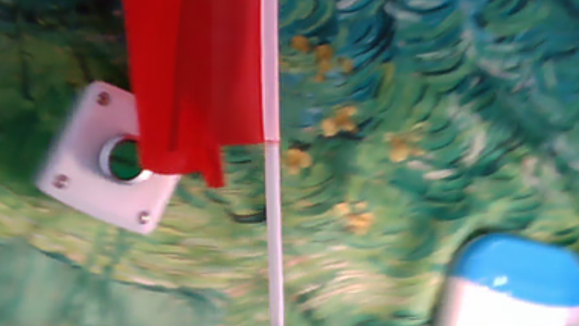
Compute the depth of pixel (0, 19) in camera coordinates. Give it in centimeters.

44.0

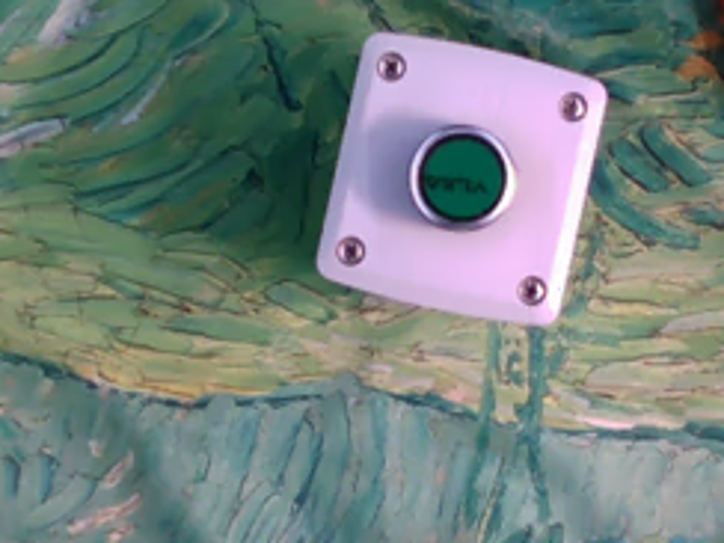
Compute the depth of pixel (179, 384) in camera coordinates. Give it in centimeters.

45.2

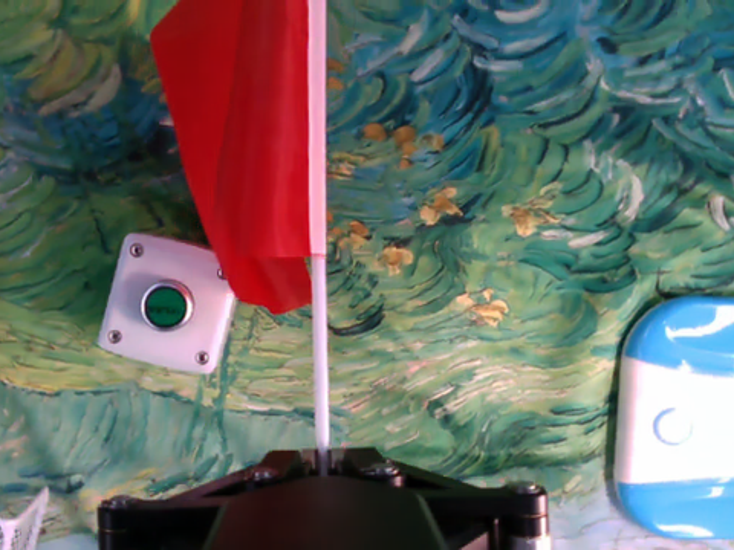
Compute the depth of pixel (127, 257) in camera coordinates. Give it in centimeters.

39.9

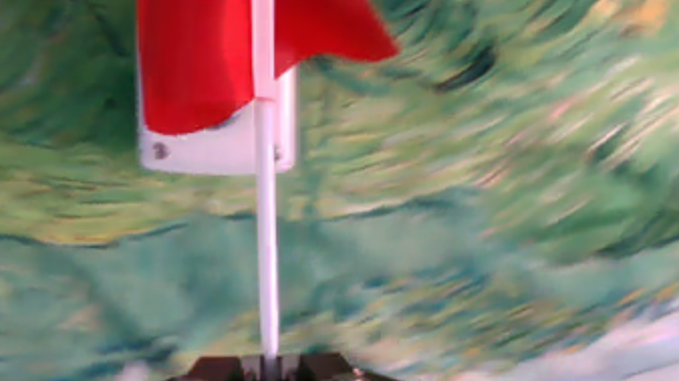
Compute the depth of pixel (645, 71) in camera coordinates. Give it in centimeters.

47.8

